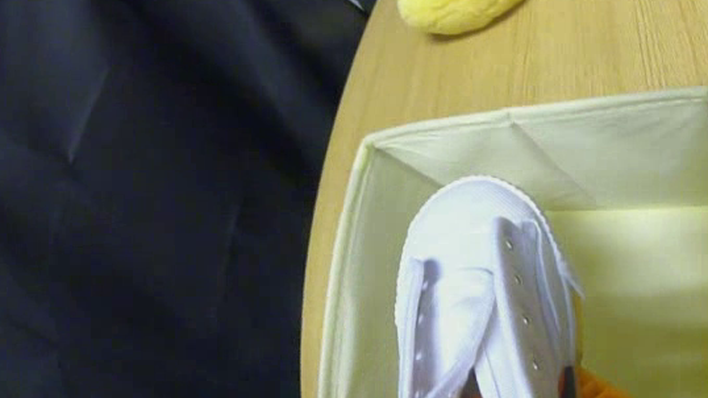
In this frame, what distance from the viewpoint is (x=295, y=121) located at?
108.4cm

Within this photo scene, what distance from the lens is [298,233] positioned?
1033 millimetres

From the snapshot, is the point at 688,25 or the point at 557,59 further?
the point at 557,59

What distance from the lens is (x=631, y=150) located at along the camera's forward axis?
17.9 centimetres

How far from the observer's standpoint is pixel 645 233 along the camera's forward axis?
0.808 feet

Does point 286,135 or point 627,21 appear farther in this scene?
point 286,135

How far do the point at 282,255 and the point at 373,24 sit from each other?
1.947 ft

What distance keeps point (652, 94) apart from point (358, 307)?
19.6 centimetres

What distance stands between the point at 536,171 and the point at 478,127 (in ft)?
0.203

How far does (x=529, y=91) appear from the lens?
1.253ft

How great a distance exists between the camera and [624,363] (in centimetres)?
23.1

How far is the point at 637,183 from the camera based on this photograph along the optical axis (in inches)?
8.50

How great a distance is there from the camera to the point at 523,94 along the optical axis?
387 mm

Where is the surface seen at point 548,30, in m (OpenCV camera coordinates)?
(0.189, -0.208, 0.393)

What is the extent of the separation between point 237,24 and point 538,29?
730 millimetres

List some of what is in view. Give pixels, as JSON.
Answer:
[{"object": "white shoe", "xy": [480, 299]}]

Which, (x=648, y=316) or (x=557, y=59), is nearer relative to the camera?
(x=648, y=316)

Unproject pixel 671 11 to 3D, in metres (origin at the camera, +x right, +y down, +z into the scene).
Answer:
(0.277, -0.214, 0.290)
